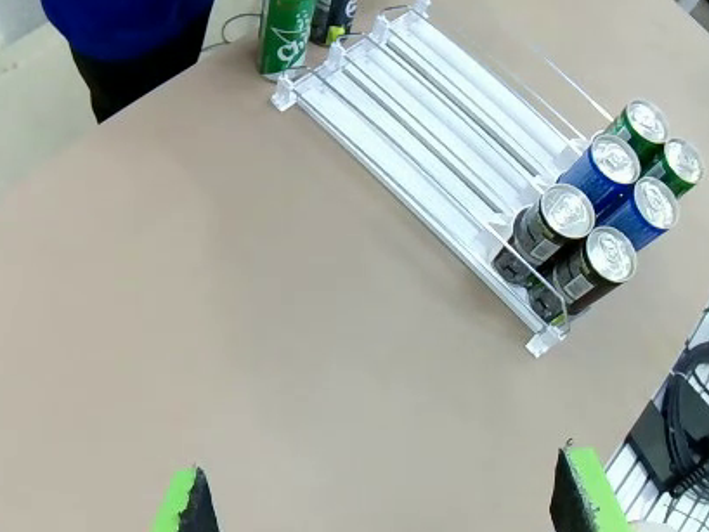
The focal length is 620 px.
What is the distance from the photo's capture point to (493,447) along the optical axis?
21.77 inches

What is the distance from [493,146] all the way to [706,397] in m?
0.49

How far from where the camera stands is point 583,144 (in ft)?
2.30

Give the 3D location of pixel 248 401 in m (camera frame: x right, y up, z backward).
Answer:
(-0.092, -0.116, -0.525)

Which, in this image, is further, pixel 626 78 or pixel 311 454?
pixel 626 78

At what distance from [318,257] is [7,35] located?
5.578 feet

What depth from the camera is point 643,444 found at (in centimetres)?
73.3

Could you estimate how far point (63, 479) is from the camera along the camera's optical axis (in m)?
0.46

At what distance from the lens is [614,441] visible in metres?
0.58

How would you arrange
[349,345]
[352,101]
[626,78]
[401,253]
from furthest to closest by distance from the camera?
[626,78]
[352,101]
[401,253]
[349,345]

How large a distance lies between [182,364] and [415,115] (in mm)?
364

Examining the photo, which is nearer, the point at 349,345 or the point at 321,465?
the point at 321,465

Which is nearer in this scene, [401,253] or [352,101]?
[401,253]

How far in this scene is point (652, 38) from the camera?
0.84 m

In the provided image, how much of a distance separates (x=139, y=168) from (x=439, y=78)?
1.156 ft

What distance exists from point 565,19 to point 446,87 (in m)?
0.26

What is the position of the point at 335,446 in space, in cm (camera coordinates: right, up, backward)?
(-1.6, -15.6, -52.5)

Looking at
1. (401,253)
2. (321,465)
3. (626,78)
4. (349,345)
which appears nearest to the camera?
(321,465)

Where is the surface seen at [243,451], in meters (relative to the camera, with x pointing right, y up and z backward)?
(-0.094, -0.156, -0.507)

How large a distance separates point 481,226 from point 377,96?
18.6 cm

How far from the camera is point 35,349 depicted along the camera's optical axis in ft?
1.64

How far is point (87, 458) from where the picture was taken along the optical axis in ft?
1.56

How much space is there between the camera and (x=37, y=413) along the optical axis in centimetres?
48.0
